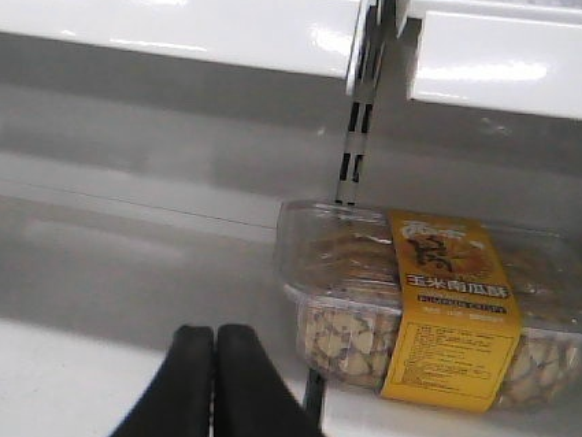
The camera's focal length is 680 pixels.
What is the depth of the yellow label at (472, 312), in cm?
43.4
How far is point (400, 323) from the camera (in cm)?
44.4
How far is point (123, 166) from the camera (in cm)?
70.3
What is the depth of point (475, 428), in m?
0.470
